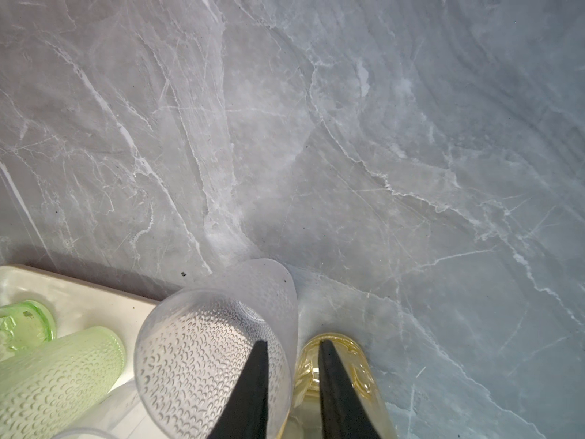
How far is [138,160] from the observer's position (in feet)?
0.71

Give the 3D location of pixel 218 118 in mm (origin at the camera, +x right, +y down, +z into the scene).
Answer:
(-61, -78, 203)

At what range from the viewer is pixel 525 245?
0.18m

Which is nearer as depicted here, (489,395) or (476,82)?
(476,82)

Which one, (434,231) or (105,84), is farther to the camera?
(105,84)

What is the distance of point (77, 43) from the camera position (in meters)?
0.21

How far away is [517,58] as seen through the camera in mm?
166

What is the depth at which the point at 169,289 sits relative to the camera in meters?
0.23

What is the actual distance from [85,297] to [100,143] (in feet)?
0.44

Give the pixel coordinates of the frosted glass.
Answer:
(198, 349)

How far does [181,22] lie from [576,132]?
0.31 m

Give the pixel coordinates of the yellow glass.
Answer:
(361, 372)

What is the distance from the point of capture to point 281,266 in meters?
0.20

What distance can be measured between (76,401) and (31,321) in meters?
0.11

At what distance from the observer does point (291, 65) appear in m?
0.19

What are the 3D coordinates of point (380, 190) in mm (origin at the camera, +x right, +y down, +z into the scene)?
(69, -22, 189)

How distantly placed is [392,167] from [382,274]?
0.08m

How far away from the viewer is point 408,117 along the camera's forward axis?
181 mm

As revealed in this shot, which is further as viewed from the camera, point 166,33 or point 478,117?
point 166,33
